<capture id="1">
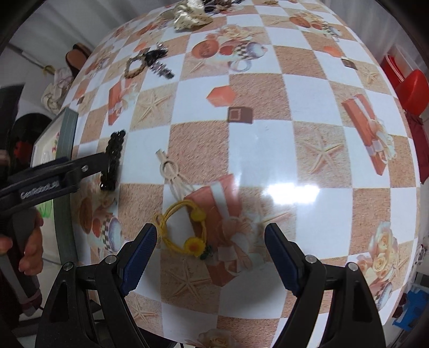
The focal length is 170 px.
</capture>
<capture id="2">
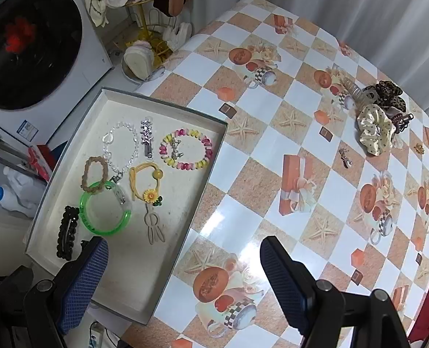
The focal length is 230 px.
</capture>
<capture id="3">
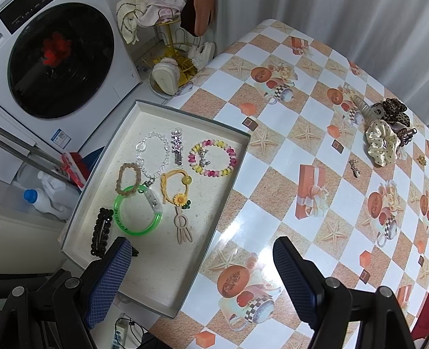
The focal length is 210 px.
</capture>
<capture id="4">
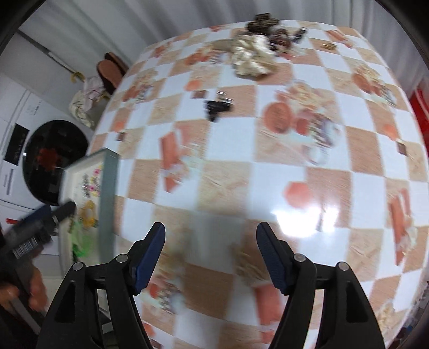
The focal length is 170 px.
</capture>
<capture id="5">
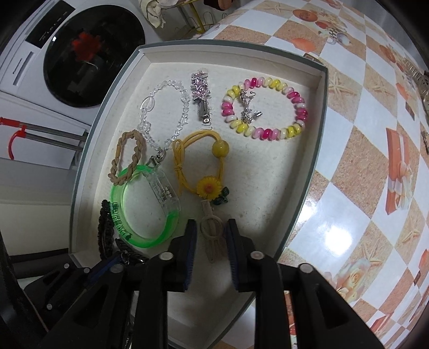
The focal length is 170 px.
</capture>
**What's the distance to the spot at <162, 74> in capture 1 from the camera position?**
0.194 meters.

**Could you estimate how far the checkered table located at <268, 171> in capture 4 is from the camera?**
It's roughly 0.184 meters from the lens.

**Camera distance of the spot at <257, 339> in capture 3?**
Maybe 0.245 meters.

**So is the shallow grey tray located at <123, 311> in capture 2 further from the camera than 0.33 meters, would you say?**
No.

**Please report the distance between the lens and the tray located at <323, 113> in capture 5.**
That's 0.088 meters.

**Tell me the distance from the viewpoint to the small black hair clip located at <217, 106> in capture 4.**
0.213 meters or so.

